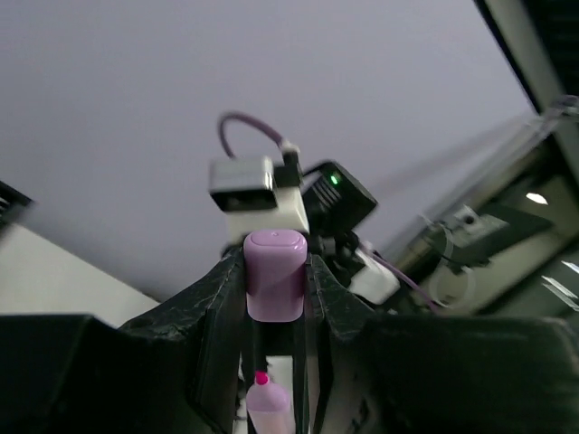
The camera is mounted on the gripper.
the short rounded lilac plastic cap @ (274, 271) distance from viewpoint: 13 centimetres
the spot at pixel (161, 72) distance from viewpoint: 62 centimetres
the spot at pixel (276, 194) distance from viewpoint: 25 centimetres
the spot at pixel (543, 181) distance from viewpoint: 308 centimetres
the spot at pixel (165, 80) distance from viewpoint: 63 centimetres
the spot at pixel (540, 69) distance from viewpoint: 232 centimetres
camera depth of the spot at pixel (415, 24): 64 centimetres
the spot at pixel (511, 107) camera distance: 75 centimetres
